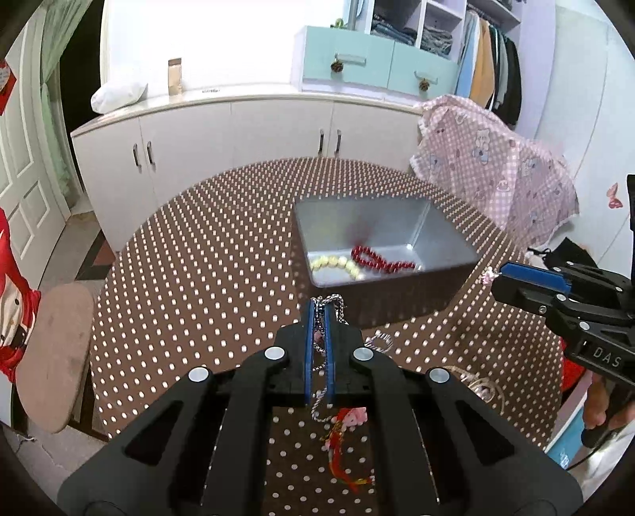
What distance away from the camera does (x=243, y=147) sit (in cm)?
84.0

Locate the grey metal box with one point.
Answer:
(453,278)

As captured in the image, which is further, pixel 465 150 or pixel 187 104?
pixel 465 150

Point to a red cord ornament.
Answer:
[336,455]

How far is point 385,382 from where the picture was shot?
6.3 centimetres

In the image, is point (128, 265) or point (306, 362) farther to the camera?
point (128, 265)

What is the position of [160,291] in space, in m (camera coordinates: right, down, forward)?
(-0.147, 0.043, 0.192)

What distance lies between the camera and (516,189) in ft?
2.068

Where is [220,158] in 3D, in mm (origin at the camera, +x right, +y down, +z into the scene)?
(-376, -336, 845)

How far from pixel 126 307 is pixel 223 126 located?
0.789 metres

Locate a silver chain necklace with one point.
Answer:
(336, 297)

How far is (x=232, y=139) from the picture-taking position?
2.654ft

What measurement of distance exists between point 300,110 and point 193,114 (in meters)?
0.393

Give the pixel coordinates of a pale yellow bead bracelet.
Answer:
(337,264)

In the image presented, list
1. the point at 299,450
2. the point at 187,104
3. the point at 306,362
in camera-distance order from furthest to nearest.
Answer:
the point at 187,104 > the point at 299,450 > the point at 306,362

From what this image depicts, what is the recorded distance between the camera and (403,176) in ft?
1.378

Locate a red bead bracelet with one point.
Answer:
(379, 258)

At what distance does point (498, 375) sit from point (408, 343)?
0.102 m

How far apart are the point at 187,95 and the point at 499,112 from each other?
152.5 centimetres

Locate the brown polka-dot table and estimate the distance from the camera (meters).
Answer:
[191, 278], 0.209 meters

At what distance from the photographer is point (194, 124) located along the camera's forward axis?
2.391 feet

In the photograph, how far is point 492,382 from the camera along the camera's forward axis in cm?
15.0

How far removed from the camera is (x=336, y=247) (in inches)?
9.78
